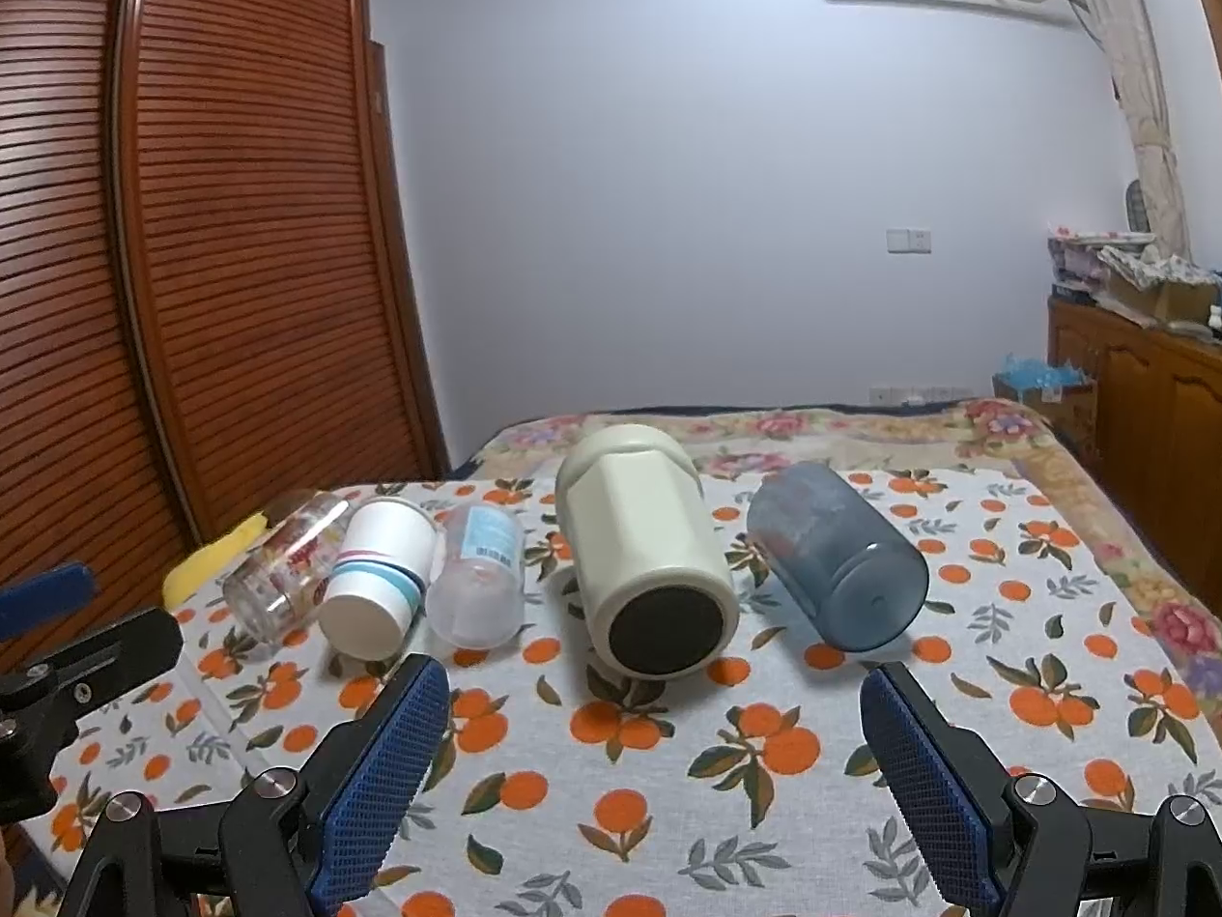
Scanning the image from left to right, is the paper cup @ (377, 577) passed before the flask @ (647, 553)?
Answer:
Yes
A lid slides in horizontally and hides the blue tumbler @ (840, 567) only after hiding the paper cup @ (377, 577). From which side of the image does it enter: right or left?
Answer:
Left
Coming at the blue tumbler @ (840, 567) from the side opposite the flask @ (647, 553): is that the right or left in the camera image?
Answer:
Right
